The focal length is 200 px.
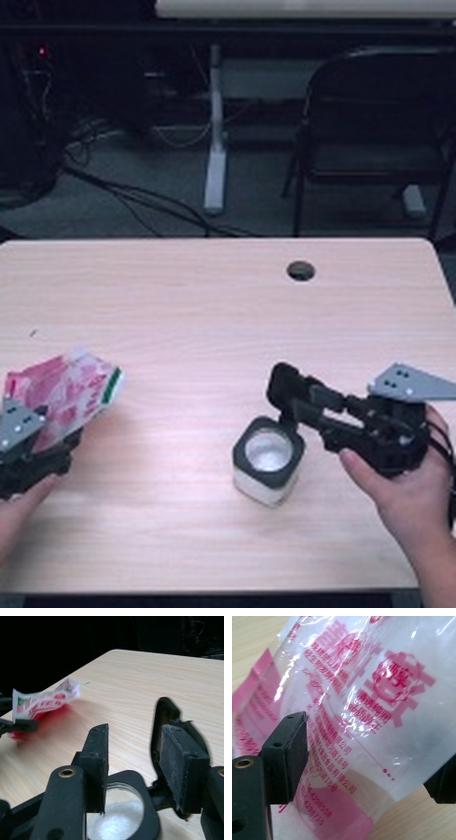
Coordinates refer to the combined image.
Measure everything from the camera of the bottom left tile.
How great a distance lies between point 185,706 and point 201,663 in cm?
18.6

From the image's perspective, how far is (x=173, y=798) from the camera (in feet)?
0.53

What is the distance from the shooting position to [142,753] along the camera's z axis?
0.33 m

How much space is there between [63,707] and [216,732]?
0.34 m

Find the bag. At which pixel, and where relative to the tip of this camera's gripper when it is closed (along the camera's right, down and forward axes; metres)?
(47, 700), offset (-0.127, -0.055, 0.250)

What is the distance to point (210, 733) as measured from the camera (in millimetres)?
321

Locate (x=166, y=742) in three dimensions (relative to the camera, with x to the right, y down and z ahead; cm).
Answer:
(2.5, 0.7, 9.4)

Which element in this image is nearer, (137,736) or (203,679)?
(137,736)

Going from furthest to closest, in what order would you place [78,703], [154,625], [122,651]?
[154,625], [122,651], [78,703]

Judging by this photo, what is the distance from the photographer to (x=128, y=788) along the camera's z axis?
195 millimetres

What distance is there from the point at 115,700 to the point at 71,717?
0.347ft

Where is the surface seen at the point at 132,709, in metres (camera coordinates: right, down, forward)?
(0.042, -0.038, 0.422)

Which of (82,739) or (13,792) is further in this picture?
(82,739)

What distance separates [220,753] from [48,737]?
31.5 cm

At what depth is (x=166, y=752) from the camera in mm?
93

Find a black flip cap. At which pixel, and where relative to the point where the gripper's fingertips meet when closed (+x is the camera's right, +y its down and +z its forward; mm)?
(163,715), offset (28, -16, 43)

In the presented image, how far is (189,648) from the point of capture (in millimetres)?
1791

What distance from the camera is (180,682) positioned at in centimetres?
45.5

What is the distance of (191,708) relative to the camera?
0.38 meters
